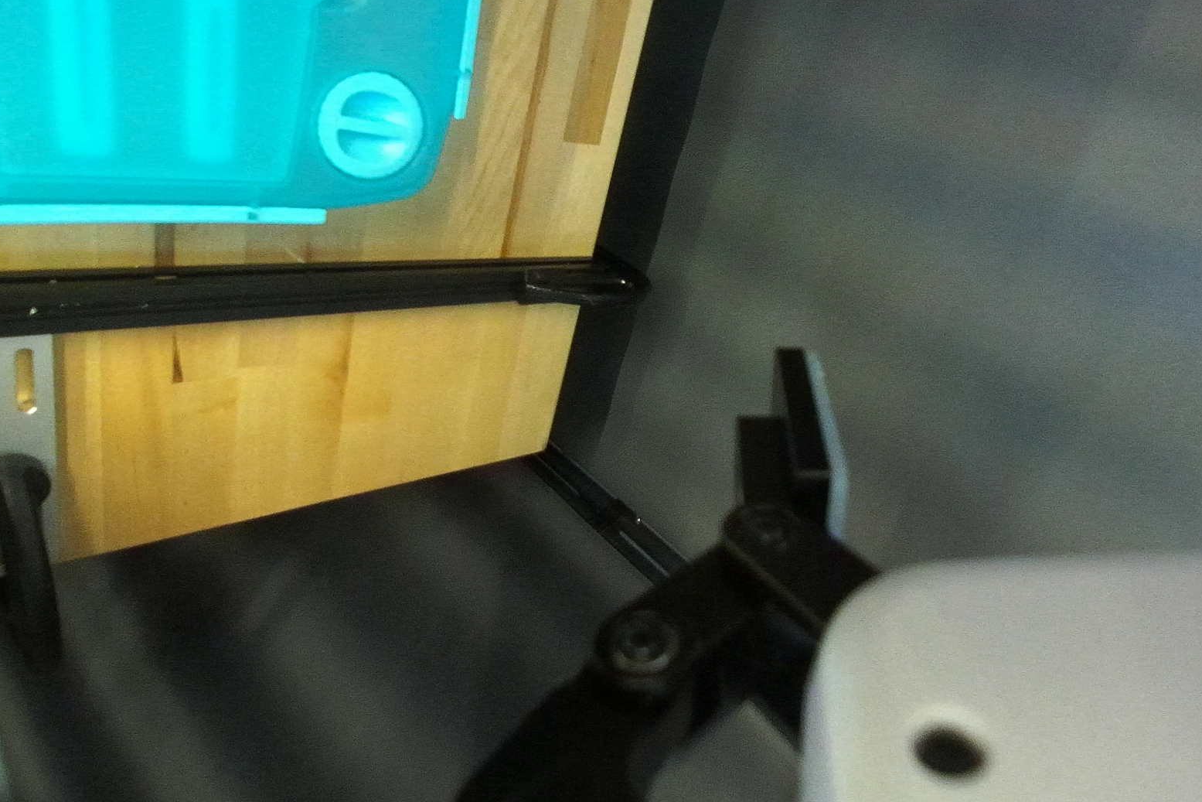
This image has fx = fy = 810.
Of the two, the black rail and the dark curtain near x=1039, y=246, the farther is the dark curtain.
The breadth of the round knob is about 4 cm.
The Euclidean distance from the dark curtain to the round knob near x=369, y=124 measures 39 cm.
